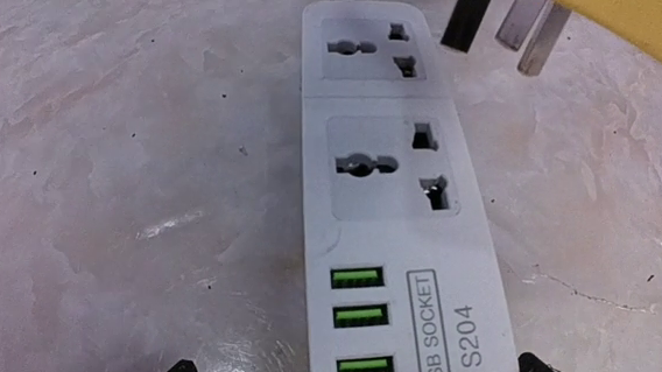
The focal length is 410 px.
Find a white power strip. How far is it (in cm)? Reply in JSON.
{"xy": [414, 370], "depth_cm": 8.2}
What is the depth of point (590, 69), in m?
0.197
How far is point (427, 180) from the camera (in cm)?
11.0
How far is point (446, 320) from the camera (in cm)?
8.8
